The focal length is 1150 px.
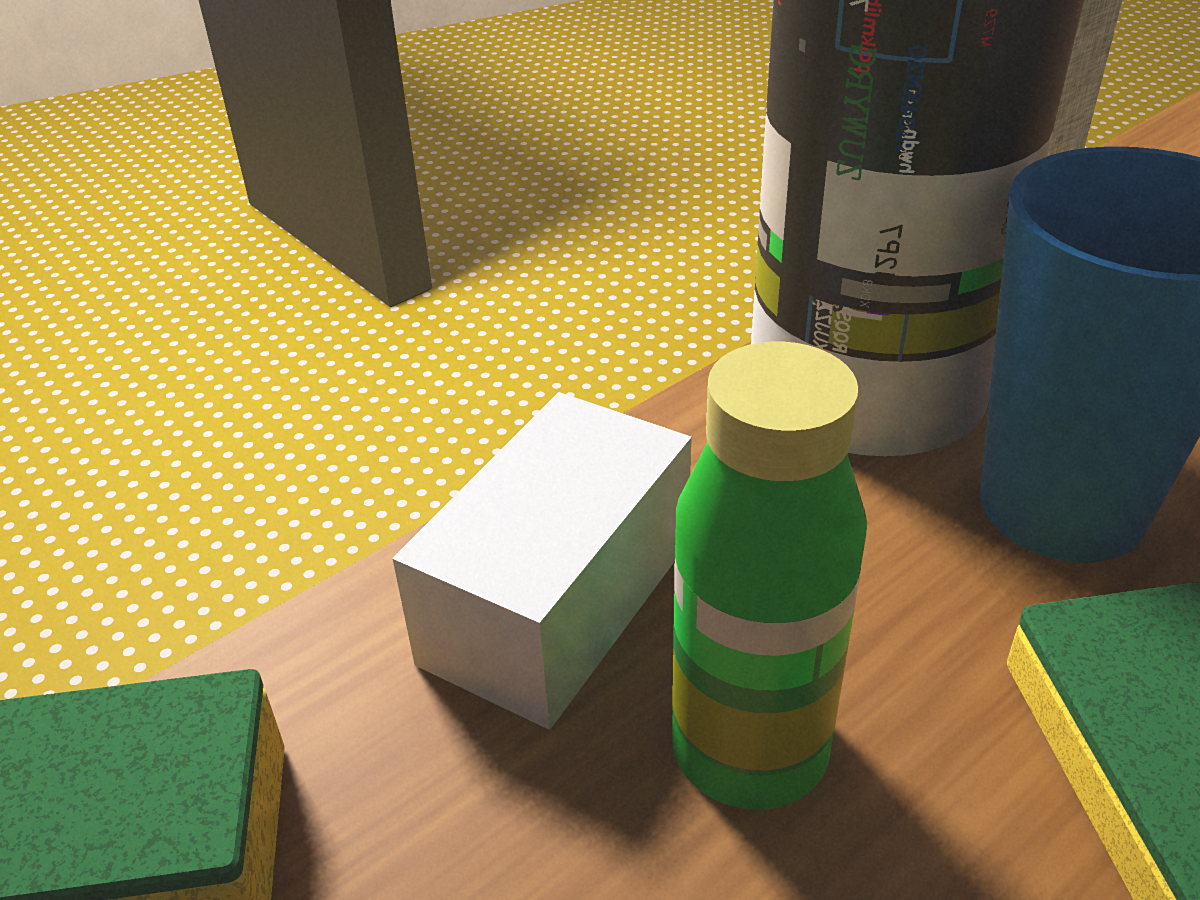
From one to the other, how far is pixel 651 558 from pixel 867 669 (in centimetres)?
6.9

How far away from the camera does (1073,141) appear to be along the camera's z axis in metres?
1.590

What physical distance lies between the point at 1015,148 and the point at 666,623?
0.560 feet

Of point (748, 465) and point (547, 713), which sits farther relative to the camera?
point (547, 713)

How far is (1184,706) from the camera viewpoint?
0.928 ft

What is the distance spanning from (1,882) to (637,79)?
2241 mm

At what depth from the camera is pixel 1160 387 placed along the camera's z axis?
0.301 meters

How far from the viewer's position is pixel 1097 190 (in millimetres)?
337

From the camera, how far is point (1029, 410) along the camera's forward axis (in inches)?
12.89

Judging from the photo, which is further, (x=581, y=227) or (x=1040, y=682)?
(x=581, y=227)

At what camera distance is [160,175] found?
2046 mm

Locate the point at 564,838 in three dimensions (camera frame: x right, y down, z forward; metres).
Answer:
(-0.009, 0.097, 0.287)

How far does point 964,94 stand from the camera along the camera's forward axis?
0.313 m

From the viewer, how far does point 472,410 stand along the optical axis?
1493mm

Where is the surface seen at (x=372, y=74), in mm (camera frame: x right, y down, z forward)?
(-294, -485, 1481)

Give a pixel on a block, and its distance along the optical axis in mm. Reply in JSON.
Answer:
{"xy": [544, 556], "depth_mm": 302}

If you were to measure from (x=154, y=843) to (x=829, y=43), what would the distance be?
0.265m
